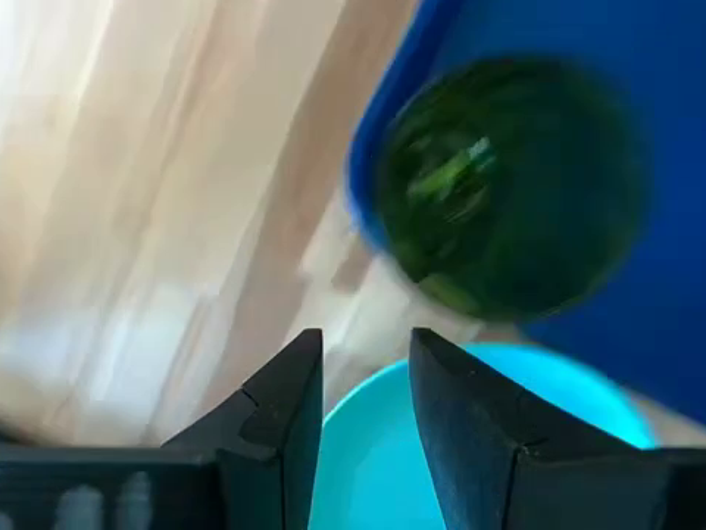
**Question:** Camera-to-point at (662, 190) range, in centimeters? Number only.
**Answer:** 31.6

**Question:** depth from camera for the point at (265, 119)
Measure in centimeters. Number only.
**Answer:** 31.1

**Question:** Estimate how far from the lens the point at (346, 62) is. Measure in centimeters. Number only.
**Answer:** 30.2

